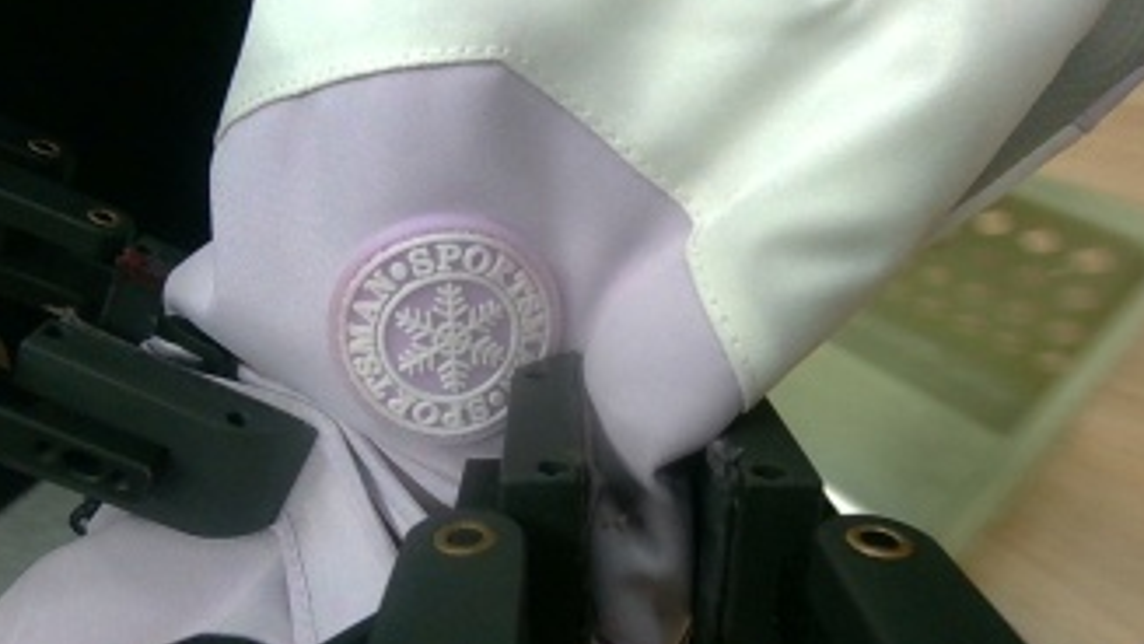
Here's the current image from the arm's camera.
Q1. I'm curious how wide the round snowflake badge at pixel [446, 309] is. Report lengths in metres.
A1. 0.022 m

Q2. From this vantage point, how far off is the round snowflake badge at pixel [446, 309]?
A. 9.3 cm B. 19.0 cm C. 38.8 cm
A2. A

